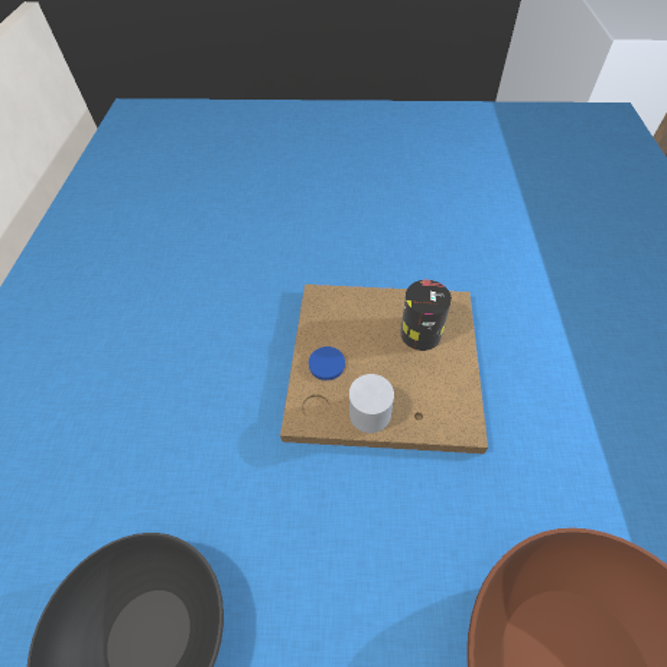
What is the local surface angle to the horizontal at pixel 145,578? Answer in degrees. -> 33 deg.
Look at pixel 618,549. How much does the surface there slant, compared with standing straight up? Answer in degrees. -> 10 deg.
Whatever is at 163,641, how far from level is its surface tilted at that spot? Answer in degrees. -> 0 deg.
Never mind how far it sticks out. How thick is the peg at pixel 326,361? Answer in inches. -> 1.4 inches.
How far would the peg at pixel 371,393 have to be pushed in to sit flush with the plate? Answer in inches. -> 1.5 inches.
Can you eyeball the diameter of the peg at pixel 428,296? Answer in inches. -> 1.7 inches.
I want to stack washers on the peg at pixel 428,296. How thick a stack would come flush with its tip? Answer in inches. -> 2.4 inches.
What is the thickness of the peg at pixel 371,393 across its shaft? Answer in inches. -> 1.5 inches.
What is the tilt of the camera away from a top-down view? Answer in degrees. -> 35 deg.
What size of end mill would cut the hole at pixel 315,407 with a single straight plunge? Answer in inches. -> 1.0 inches.
